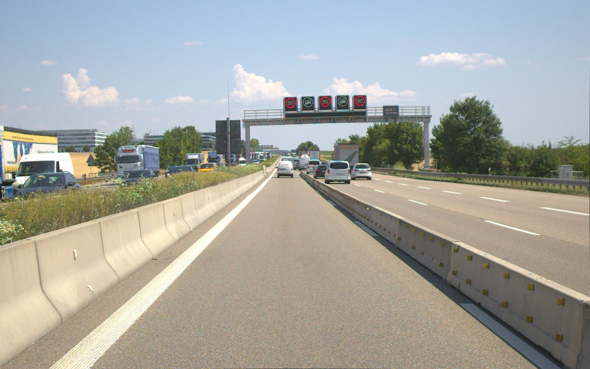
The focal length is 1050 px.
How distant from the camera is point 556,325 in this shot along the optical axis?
8572 mm

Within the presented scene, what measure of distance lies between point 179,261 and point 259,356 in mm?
8480

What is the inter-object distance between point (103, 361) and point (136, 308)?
9.90 ft

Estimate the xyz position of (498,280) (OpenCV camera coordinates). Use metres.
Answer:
(2.14, 1.04, 10.97)

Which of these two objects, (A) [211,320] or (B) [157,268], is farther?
(B) [157,268]

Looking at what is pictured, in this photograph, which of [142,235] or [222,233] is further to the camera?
[222,233]

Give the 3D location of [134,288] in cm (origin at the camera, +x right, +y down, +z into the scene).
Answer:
(-196, 132, 1299)

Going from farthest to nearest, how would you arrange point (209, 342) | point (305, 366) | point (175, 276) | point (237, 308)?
point (175, 276)
point (237, 308)
point (209, 342)
point (305, 366)

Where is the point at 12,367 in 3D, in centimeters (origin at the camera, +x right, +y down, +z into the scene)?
(-210, 139, 789)

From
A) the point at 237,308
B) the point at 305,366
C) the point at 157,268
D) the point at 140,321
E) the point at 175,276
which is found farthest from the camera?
the point at 157,268

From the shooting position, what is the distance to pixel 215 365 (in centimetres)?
816

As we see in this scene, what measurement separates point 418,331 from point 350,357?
1.59m

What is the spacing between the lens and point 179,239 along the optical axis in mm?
19929

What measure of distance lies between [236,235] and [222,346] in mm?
13915

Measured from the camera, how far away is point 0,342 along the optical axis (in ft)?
26.2

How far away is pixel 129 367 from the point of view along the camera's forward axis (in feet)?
26.3

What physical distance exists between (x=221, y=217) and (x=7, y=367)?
71.9 feet

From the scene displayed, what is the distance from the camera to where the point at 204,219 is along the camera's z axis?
2617 centimetres

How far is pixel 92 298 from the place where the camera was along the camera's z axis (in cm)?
1126

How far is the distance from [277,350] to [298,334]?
92cm

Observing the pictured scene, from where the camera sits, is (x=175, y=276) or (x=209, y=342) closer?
(x=209, y=342)

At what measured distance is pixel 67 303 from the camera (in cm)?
1028

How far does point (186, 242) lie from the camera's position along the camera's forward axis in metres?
20.6
